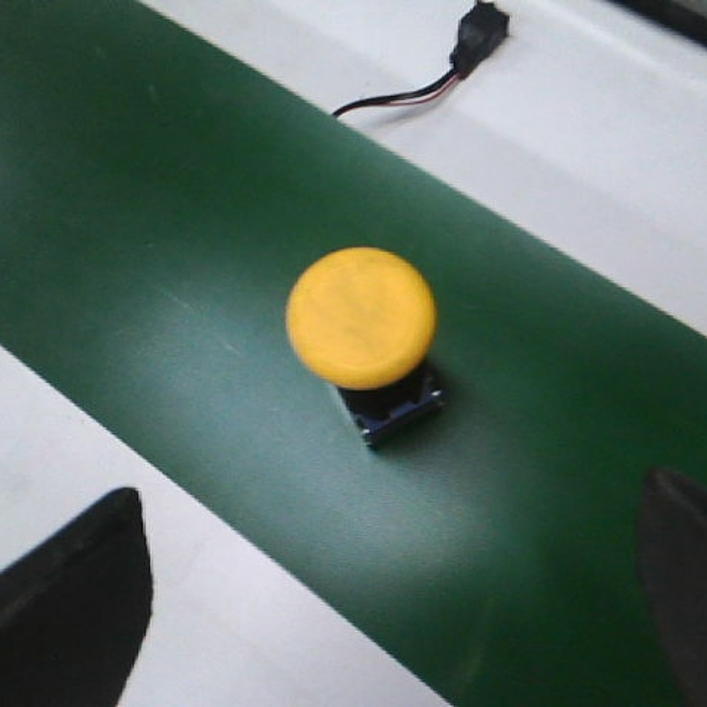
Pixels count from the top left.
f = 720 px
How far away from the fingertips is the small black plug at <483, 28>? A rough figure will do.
The small black plug at <483, 28> is 0.32 metres away.
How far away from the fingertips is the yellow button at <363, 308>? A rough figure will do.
The yellow button at <363, 308> is 0.07 metres away.
